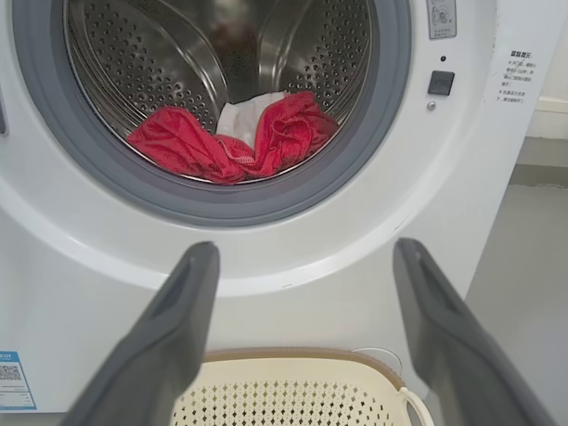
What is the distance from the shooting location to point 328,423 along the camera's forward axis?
0.563m

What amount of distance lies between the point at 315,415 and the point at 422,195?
0.301 m

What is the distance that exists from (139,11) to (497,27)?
507 mm

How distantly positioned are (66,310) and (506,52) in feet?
1.592

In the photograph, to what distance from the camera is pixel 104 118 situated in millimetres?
446

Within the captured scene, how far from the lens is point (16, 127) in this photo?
0.385 meters

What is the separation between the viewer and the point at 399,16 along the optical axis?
1.176ft

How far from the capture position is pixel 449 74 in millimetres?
387

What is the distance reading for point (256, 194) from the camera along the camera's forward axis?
0.457 metres

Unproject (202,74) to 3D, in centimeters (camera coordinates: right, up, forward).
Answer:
(-12.6, 21.5, 69.4)

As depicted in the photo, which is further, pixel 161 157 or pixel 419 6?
pixel 161 157

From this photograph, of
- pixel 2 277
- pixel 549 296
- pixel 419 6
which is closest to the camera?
pixel 419 6

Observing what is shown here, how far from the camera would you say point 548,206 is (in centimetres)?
114.6

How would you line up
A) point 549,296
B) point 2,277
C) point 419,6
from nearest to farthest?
1. point 419,6
2. point 2,277
3. point 549,296

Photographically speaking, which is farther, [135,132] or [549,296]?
[549,296]

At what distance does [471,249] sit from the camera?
475mm

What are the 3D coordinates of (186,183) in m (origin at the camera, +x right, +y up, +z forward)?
(-0.099, 0.031, 0.466)

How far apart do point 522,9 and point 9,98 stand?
1.407 ft

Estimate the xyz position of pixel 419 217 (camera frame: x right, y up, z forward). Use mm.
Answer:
(135, -5, 445)

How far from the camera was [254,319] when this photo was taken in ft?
1.649

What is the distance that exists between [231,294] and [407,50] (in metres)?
0.296

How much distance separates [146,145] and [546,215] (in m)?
1.015
